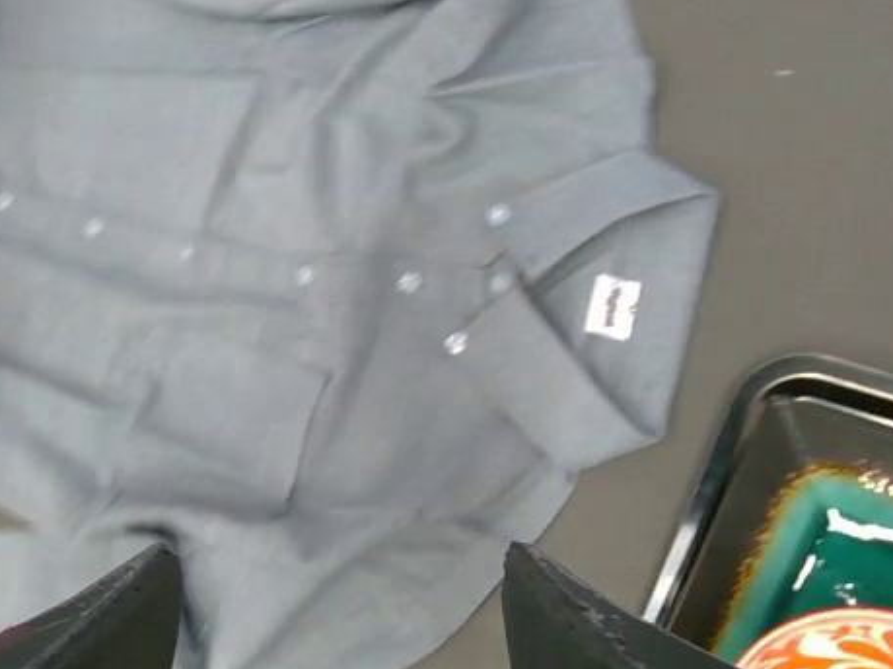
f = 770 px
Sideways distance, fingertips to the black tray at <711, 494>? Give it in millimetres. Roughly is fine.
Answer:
The side-to-side move that centers the gripper on the black tray at <711, 494> is 181 millimetres to the right.
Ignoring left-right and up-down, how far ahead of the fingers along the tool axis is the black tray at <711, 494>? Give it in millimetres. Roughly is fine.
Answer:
The remaining forward travel before the fingers are even with the black tray at <711, 494> is 145 millimetres.
